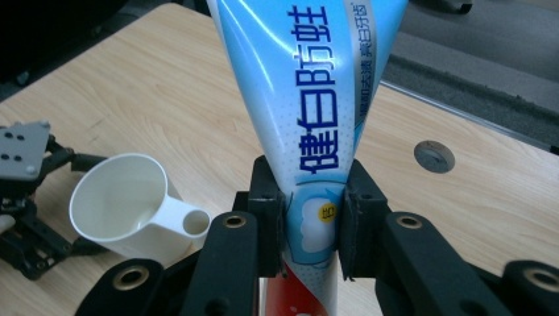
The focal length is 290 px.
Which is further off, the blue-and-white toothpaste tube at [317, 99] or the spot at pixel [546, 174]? spot at pixel [546, 174]
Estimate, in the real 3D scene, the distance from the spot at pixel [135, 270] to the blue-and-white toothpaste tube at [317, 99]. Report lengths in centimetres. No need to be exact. 6
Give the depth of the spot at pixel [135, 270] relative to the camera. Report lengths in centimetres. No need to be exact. 6
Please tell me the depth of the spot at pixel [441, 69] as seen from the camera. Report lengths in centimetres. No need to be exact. 129
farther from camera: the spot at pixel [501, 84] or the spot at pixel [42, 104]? spot at pixel [501, 84]
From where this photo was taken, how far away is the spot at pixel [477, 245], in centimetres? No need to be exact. 29
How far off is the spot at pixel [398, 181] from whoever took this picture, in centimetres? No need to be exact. 34
